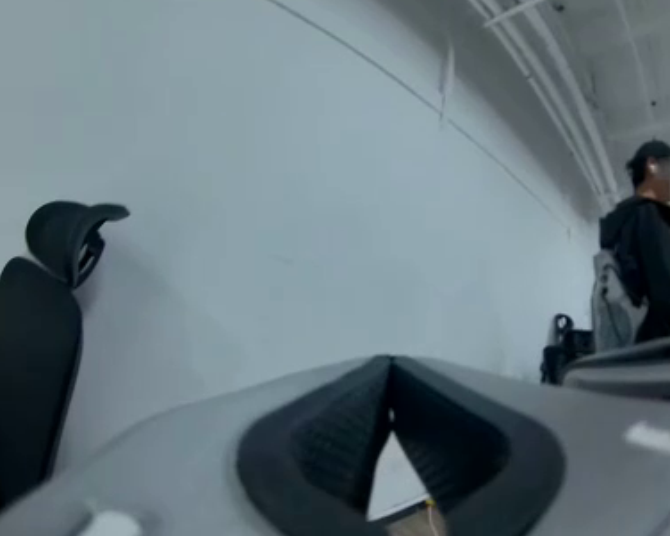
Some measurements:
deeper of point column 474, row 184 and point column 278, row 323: Point column 474, row 184
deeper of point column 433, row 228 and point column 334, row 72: Point column 433, row 228
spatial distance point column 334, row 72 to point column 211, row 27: 505 millimeters
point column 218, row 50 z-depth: 717 millimeters
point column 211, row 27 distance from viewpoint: 693 millimeters
